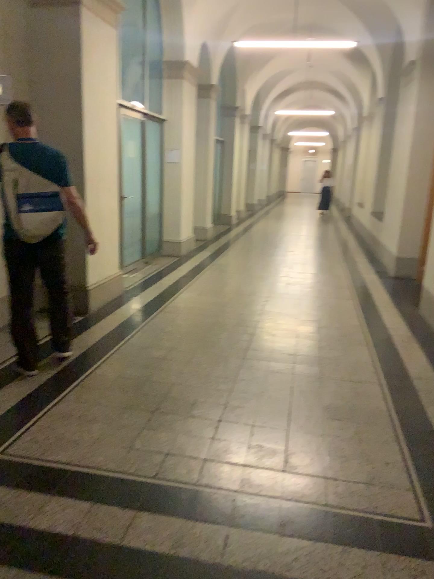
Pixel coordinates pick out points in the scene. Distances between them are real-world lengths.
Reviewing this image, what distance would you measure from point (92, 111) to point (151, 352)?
237 centimetres

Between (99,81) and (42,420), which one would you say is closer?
(42,420)

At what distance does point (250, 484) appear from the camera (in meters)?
2.26

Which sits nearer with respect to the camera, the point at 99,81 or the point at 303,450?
the point at 303,450

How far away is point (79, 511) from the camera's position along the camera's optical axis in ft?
6.68

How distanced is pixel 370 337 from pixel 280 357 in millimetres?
1059

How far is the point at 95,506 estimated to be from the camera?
207 centimetres

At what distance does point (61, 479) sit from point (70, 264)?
8.29 feet

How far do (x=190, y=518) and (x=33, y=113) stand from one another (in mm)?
3830

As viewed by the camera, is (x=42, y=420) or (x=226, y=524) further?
(x=42, y=420)

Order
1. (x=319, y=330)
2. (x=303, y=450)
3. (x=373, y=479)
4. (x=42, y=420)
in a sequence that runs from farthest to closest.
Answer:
(x=319, y=330) → (x=42, y=420) → (x=303, y=450) → (x=373, y=479)

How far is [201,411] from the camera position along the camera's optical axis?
2.93m

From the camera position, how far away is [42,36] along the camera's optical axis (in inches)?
171

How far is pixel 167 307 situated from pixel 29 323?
5.60ft

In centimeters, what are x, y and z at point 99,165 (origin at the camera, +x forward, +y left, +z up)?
(468, 114, 115)

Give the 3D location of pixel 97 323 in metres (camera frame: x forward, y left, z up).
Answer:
(4.38, 1.08, -0.37)

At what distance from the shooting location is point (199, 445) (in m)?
2.56

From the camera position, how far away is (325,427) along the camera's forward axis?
2.80 m

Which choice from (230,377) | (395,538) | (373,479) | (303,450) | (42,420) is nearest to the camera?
(395,538)

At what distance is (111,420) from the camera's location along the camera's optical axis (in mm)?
2775

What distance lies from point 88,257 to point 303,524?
3.44 meters

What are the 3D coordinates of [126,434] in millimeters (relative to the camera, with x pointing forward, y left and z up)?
(2639, 492, -830)

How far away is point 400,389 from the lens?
3.33 meters
